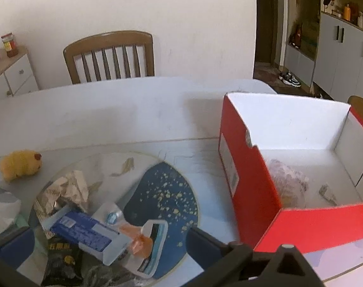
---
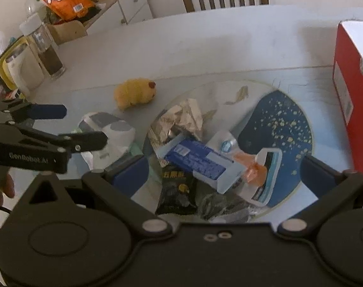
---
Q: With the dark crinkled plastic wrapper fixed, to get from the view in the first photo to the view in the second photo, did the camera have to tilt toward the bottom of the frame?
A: Yes
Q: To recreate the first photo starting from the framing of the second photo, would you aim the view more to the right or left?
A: Right
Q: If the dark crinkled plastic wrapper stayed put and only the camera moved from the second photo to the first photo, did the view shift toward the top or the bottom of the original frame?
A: The top
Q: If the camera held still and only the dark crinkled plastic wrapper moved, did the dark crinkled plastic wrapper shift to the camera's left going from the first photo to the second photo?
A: No
